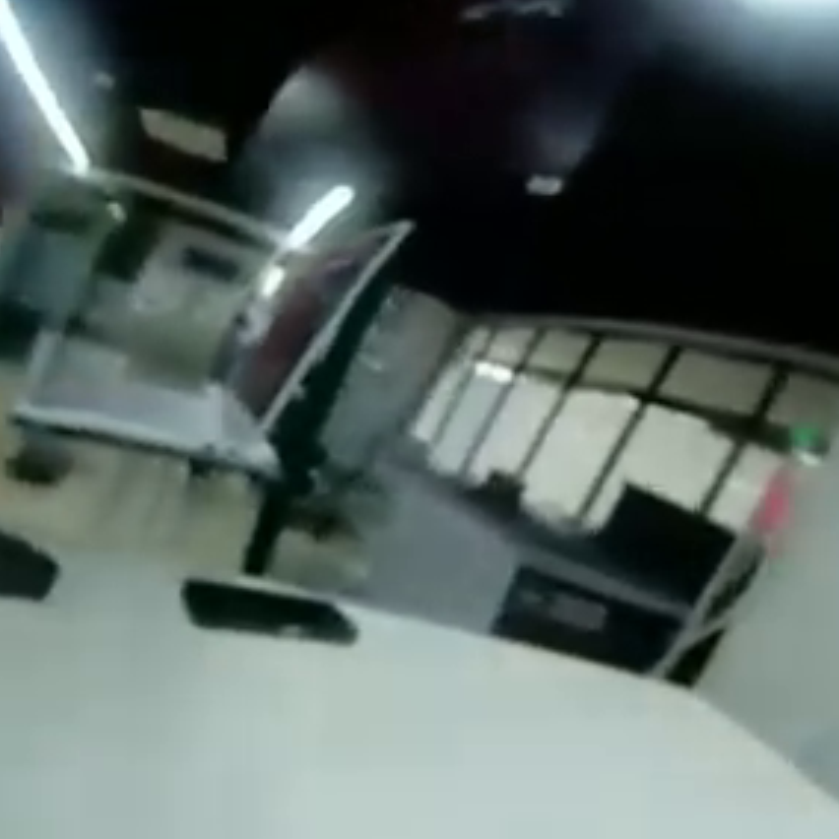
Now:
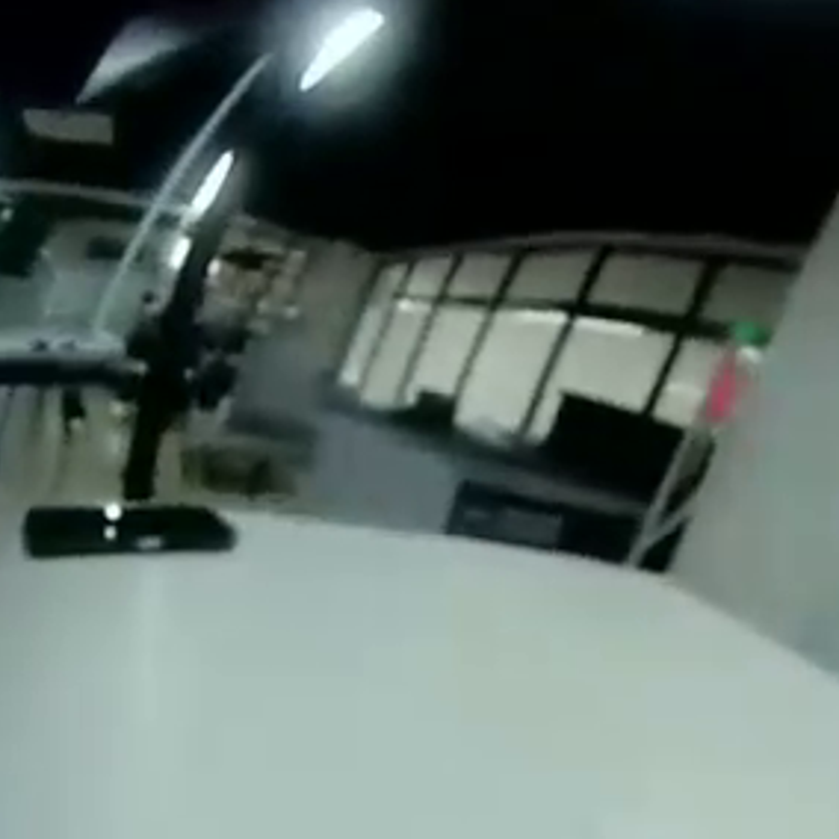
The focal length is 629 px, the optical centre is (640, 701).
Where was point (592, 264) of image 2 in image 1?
[667, 355]
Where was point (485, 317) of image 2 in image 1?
[560, 395]
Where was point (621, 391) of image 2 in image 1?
[680, 488]
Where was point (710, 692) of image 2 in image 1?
[710, 802]
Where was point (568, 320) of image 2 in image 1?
[639, 408]
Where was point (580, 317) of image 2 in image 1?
[650, 406]
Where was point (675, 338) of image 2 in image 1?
[736, 441]
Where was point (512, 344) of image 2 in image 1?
[582, 426]
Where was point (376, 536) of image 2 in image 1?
[458, 636]
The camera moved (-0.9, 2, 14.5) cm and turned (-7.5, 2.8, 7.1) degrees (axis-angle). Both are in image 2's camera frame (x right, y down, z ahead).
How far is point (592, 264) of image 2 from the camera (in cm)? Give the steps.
Same point in image 1: (667, 355)
Lens distortion: too large to triangulate
Depth ≈ 358.0 cm
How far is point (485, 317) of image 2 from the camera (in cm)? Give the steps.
Same point in image 1: (560, 395)
Lens distortion: too large to triangulate
Depth ≈ 408.2 cm
